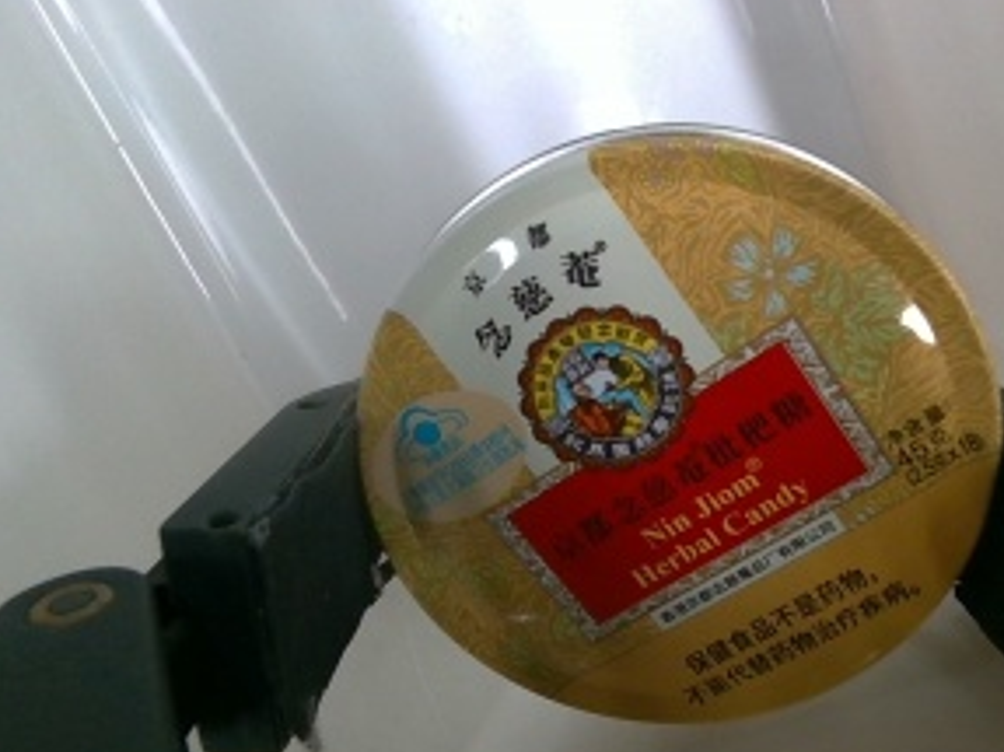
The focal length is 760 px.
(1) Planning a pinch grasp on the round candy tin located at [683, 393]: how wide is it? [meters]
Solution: 0.060 m
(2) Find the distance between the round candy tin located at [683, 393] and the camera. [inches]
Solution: 2.7 in
